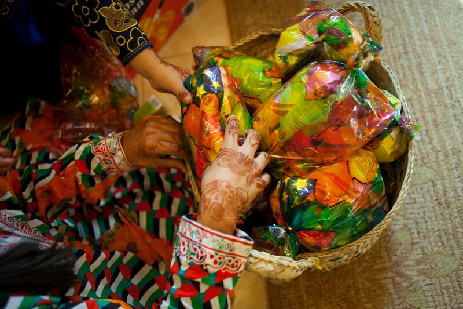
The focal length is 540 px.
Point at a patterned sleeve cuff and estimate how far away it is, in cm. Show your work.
Location: (212, 247)
Endpoints: (177, 237), (247, 258)
Span in the image = √((247 − 177)² + (258 − 237)²) = 73 px
Physical span ≈ 9.5 cm
Distance from the camera = focal length × physical span / span in the image = 540 × 9.5 / 73 = 70.3 cm
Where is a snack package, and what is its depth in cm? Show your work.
Location: (320, 117)
Endpoints: (261, 146), (380, 90)
Span in the image = √((380 − 261)² + (146 − 90)²) = 132 px
Physical span ≈ 19.1 cm
Distance from the camera = focal length × physical span / span in the image = 540 × 19.1 / 132 = 78.1 cm
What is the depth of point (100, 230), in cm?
94.6
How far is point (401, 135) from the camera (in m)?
0.825
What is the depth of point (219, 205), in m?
0.693
